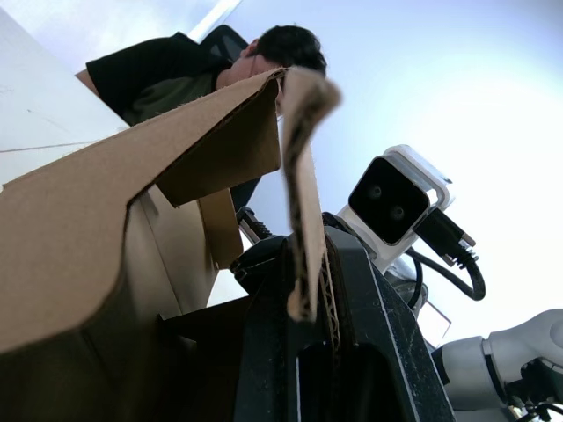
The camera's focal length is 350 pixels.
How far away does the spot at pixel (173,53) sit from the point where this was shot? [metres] 0.974 metres
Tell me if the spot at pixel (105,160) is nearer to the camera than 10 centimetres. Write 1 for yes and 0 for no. 1
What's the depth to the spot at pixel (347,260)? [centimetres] 7.4 centimetres
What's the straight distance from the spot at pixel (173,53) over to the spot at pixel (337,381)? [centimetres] 107.7 centimetres
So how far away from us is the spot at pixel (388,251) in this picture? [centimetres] 20.6 centimetres
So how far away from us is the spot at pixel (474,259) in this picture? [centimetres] 18.2 centimetres
